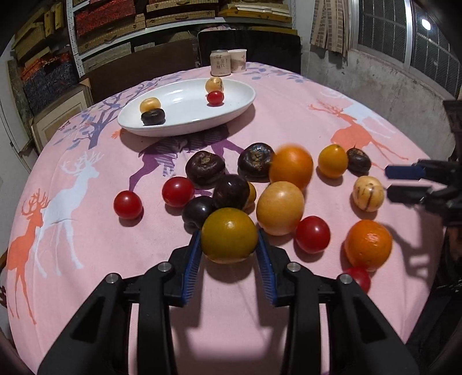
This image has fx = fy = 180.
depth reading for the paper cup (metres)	0.48
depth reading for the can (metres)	0.45
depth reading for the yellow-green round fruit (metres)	0.10
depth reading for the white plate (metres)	0.22
